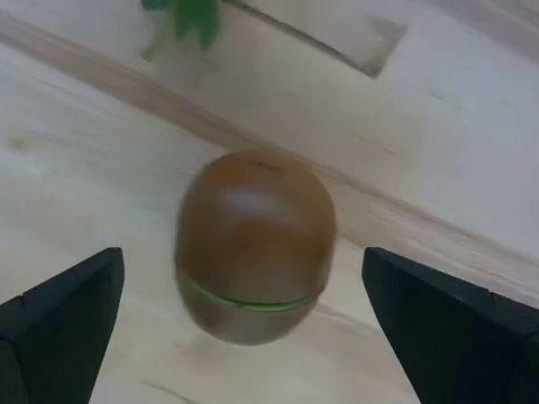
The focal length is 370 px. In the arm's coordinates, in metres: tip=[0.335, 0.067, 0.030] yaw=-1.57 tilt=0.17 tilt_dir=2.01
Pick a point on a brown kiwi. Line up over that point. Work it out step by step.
Brown kiwi: pixel (254, 246)
Where the gripper would land: (255, 264)
Error right in the image ≈ -0.001 m
Error up in the image ≈ 0.009 m
Image right, in the arm's axes = (cos(yaw), sin(yaw)) = (cos(-1.57), sin(-1.57)) = (0.001, -1.000)
Image up, in the arm's axes = (-sin(yaw), cos(yaw)) = (1.000, 0.001)
Move = error right · image right + error up · image up = -0.001 · (0.001, -1.000) + 0.009 · (1.000, 0.001) = (0.009, 0.001) m
Target = tip + move = (0.335, 0.067) + (0.009, 0.001) = (0.344, 0.068) m
Length of the move = √(0.009² + 0.001²) = 0.009 m
Already lined up (within 0.02 m)? 0.009 < 0.02, so yes
